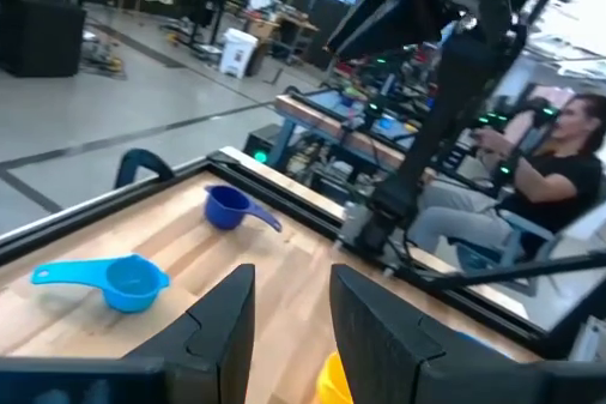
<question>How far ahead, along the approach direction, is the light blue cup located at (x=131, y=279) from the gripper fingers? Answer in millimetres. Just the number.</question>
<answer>300</answer>
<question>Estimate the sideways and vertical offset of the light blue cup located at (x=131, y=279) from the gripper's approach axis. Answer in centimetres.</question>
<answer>left 16.3, then down 16.8</answer>
